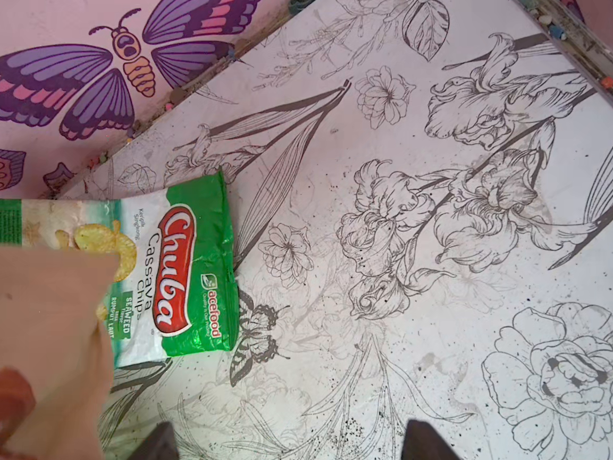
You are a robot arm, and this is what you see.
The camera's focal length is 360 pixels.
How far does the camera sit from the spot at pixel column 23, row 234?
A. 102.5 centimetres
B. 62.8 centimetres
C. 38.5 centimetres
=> C
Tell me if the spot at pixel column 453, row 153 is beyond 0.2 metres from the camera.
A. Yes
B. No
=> A
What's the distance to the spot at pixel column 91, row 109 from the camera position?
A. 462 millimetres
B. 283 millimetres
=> A
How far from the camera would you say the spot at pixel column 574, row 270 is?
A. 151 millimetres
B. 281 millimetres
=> B
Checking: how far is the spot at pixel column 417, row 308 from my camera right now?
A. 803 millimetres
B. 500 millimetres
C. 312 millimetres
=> C
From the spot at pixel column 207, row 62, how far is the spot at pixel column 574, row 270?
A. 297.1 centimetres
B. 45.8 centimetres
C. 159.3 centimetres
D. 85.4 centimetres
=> B
